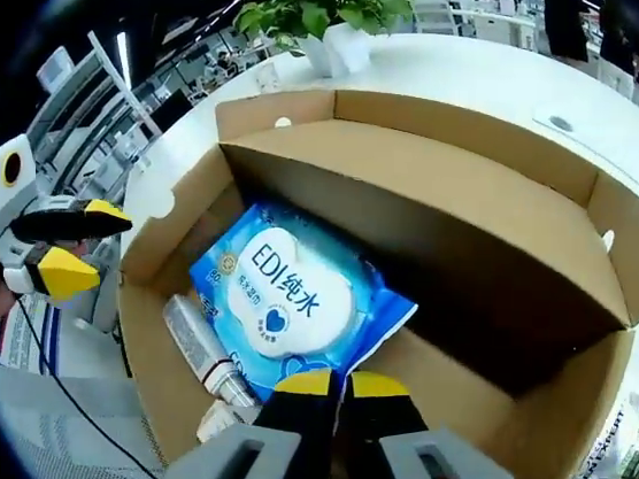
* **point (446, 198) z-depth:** 8.5 cm
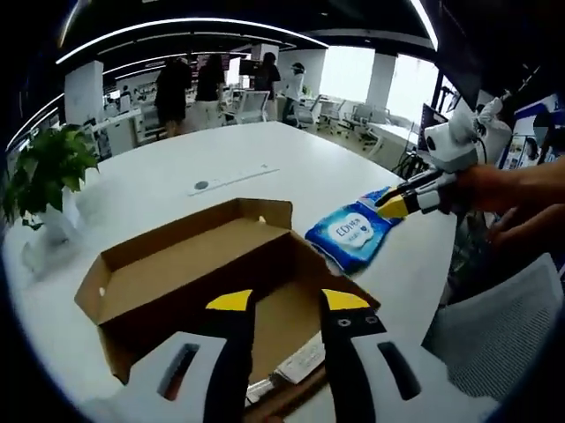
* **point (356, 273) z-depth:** 30.9 cm
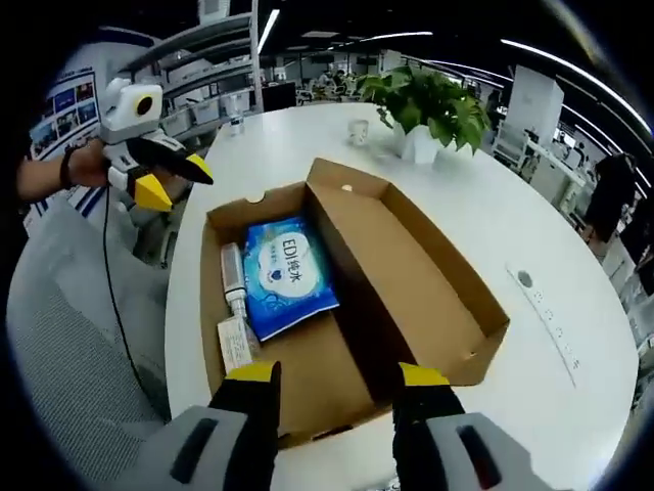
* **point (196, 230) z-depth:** 36.9 cm
